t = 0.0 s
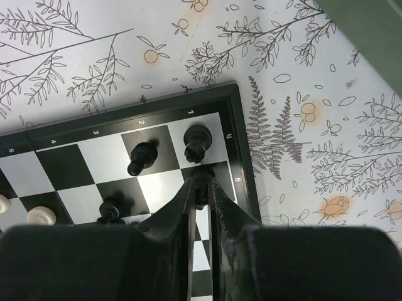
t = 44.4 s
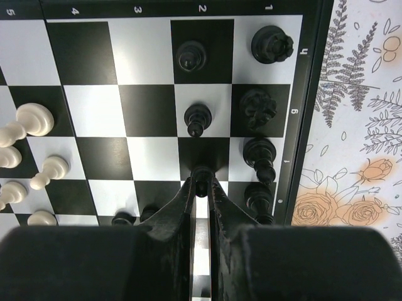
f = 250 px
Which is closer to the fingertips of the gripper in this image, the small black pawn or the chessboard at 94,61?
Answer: small black pawn
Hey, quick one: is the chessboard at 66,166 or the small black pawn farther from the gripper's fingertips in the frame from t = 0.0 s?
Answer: chessboard
